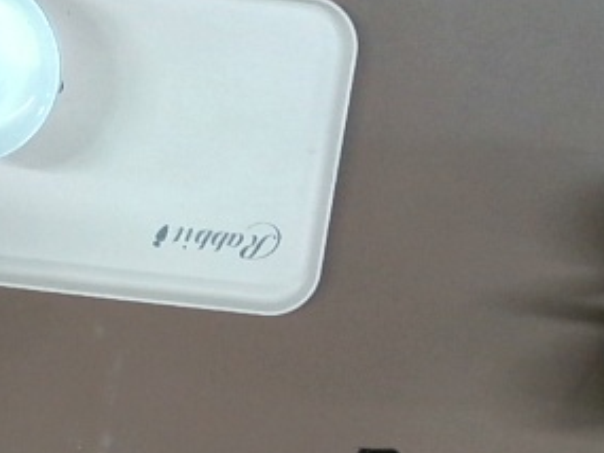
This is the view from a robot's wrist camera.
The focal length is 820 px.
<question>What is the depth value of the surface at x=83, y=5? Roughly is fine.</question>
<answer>51 cm</answer>
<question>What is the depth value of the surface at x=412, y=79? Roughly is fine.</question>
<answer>56 cm</answer>
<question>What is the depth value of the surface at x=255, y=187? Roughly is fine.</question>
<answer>56 cm</answer>
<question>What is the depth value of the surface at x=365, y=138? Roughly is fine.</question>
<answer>57 cm</answer>
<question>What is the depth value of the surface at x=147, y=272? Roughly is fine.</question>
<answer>57 cm</answer>
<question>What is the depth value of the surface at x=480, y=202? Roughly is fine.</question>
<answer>59 cm</answer>
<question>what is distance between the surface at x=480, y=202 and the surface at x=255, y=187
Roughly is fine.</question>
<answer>16 cm</answer>
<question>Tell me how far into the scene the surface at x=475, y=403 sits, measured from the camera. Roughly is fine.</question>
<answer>64 cm</answer>
